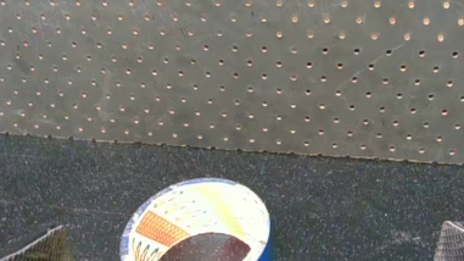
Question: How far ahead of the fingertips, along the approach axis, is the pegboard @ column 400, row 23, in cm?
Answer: 23.7

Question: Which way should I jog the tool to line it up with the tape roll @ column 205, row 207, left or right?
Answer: left

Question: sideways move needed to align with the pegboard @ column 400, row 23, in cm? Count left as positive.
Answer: -11.1

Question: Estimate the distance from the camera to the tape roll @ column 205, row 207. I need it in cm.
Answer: 28.2

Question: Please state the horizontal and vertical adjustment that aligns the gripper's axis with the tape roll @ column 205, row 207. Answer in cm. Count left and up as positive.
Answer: [3.7, -12.2]

